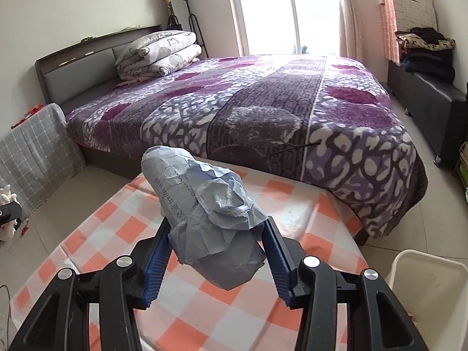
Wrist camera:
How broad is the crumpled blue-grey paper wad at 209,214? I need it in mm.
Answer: About 45 mm.
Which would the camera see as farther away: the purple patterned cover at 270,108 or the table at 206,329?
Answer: the purple patterned cover
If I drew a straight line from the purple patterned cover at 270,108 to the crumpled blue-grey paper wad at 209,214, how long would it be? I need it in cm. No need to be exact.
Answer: Roughly 50 cm in a straight line.
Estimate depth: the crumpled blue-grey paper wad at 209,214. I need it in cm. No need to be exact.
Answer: It's roughly 10 cm from the lens.
